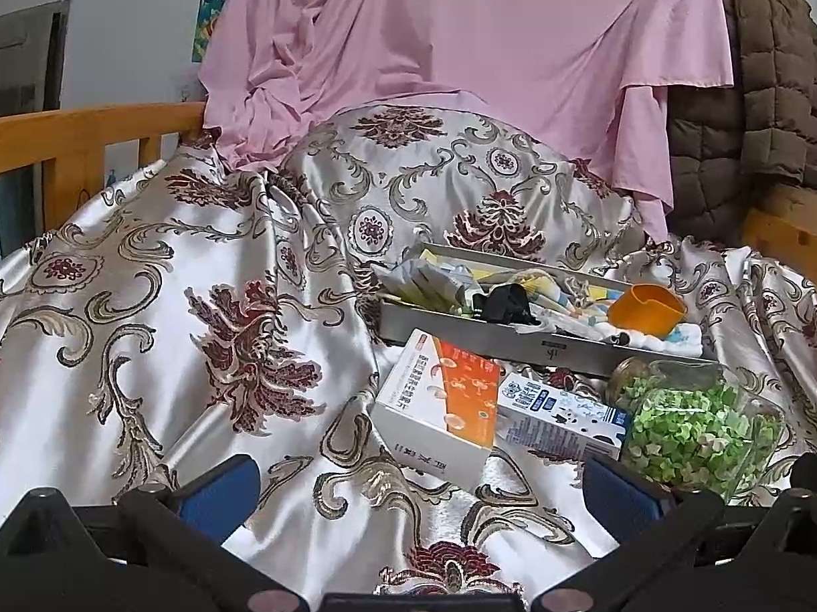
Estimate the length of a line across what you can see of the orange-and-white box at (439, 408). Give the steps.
True size ≈ 7.4 cm
Endpoints: (383, 385), (494, 432)
Size in pixels = √((494 − 383)² + (432 − 385)²) = 121 px
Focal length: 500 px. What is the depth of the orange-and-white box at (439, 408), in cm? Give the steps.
Distance = focal length × true size ÷ size in pixels = 500 × 7.4 ÷ 121 = 30.6 cm
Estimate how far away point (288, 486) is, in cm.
24.2
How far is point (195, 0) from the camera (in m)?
1.018
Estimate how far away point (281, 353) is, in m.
0.377
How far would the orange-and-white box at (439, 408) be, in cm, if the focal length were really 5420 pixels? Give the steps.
Distance = focal length × true size ÷ size in pixels = 5420 × 7.4 ÷ 121 = 331.5 cm
